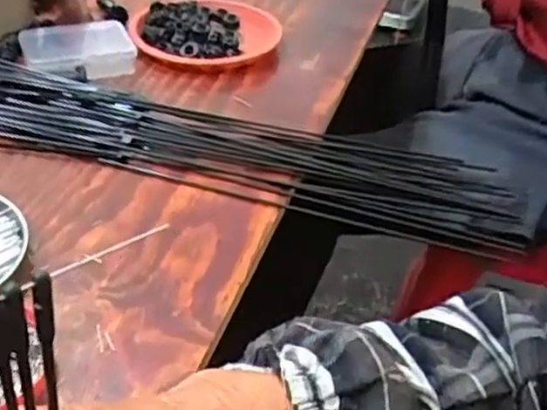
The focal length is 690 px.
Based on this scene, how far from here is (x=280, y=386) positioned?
0.912 feet

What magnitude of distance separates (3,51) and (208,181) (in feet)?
0.894

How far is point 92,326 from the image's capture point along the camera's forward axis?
41.4 centimetres

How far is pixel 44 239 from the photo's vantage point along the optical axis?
1.537 feet

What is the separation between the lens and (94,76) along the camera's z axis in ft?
2.111

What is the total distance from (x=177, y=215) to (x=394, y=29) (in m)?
2.323

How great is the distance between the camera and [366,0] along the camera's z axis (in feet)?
3.052

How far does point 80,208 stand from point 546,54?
545 mm

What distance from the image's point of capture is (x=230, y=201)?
1.740 ft

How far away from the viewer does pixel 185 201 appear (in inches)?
20.49

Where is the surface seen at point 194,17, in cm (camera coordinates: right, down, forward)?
(-8.7, -20.0, 74.8)

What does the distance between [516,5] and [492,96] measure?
0.178 meters

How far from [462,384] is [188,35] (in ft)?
1.659

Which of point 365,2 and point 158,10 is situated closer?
point 158,10

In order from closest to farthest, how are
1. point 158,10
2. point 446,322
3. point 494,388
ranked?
1. point 494,388
2. point 446,322
3. point 158,10

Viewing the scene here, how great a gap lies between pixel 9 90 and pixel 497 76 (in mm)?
677

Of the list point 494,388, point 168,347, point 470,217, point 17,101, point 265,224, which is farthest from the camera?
point 470,217

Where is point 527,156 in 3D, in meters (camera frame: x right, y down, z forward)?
(0.297, -0.056, 0.863)

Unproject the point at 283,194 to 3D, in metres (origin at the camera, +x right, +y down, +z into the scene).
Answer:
(0.006, -0.007, 0.538)

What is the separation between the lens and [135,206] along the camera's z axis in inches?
20.14

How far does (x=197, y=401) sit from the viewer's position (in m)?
0.255

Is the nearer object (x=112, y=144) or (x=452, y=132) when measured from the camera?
(x=112, y=144)
